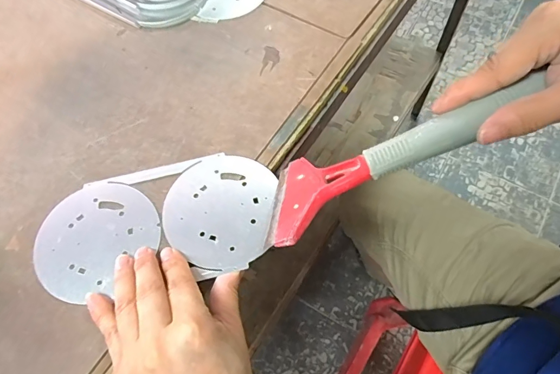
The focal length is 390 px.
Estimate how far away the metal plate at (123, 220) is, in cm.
30.7
